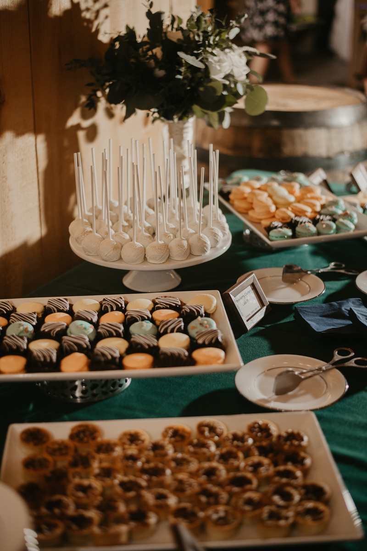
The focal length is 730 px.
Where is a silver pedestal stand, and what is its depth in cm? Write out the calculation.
Location: (83, 389)
Edges: (40, 390), (129, 384)
Span in the image = sqrt((129 - 40)^2 + (390 - 384)^2) = 89 px
Physical span: about 13.6 cm
Depth = focal length * physical span / span in the image = 730 * 13.6 / 89 = 111.6 cm
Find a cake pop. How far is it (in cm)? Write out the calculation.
Location: (133, 247)
Edges: (133, 263), (134, 175)
Span in the image = sqrt((134 - 133)^2 + (263 - 175)^2) = 88 px
Physical span: about 15.6 cm
Depth = focal length * physical span / span in the image = 730 * 15.6 / 88 = 129.4 cm
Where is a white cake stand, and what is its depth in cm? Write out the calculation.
Location: (151, 271)
Edges: (77, 255), (226, 250)
Span in the image = sqrt((226 - 77)^2 + (255 - 250)^2) = 149 px
Physical span: about 28.3 cm
Depth = focal length * physical span / span in the image = 730 * 28.3 / 149 = 138.7 cm
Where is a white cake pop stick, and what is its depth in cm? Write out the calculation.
Location: (92, 236)
Edges: (91, 255), (92, 165)
Span in the image = sqrt((92 - 91)^2 + (255 - 165)^2) = 90 px
Physical span: about 16.2 cm
Depth = focal length * physical span / span in the image = 730 * 16.2 / 90 = 131.4 cm
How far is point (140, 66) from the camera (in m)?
1.468
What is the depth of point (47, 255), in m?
1.557
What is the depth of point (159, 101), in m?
1.459
